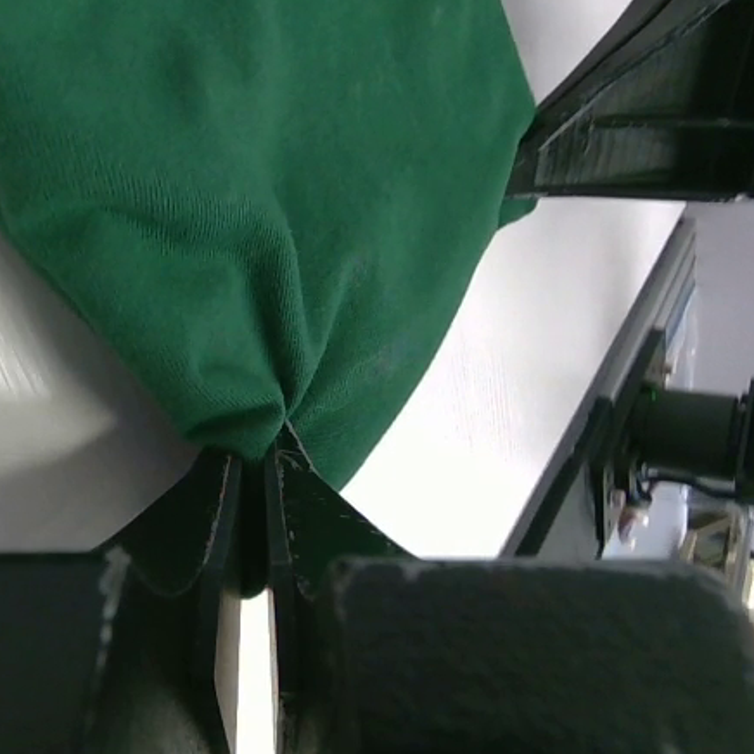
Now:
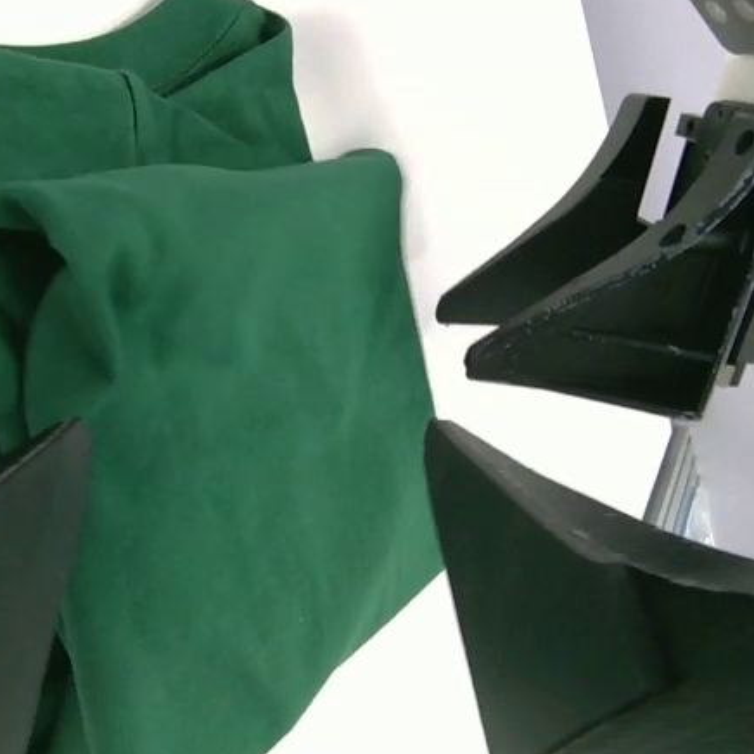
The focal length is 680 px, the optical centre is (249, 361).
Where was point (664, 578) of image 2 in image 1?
on the gripper
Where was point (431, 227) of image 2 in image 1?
out of view
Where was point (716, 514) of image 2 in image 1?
[703, 331]
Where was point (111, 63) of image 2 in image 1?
out of view
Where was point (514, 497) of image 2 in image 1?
on the gripper
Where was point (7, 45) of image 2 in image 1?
out of view
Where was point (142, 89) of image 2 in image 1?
out of view
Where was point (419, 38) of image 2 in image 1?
out of view
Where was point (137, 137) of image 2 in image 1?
out of view
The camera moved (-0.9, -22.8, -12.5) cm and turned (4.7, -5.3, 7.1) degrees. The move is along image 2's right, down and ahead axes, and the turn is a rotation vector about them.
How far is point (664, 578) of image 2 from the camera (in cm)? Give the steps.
Same point in image 1: it moves with the camera, so can't triangulate
Depth ~ 6.4 cm
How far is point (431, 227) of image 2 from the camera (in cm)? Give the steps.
Same point in image 1: out of view, so can't triangulate
Depth ~ 37.6 cm
